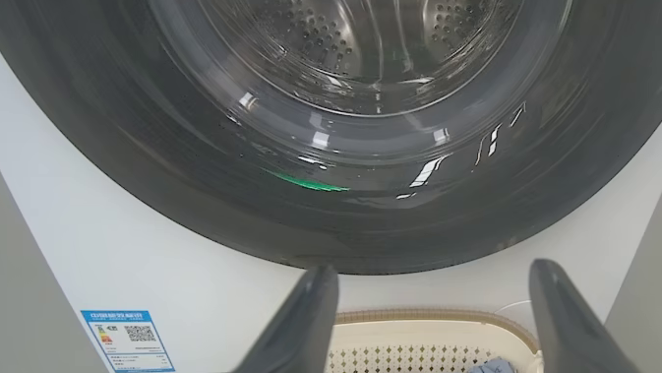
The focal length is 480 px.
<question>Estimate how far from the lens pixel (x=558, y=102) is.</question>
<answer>13.9 inches</answer>
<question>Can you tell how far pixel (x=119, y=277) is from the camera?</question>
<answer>20.3 inches</answer>
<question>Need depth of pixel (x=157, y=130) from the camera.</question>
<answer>15.8 inches</answer>
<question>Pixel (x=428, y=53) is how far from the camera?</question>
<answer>16.0 inches</answer>
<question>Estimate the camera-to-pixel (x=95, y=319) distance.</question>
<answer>21.8 inches</answer>
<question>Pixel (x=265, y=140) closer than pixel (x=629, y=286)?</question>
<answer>yes</answer>
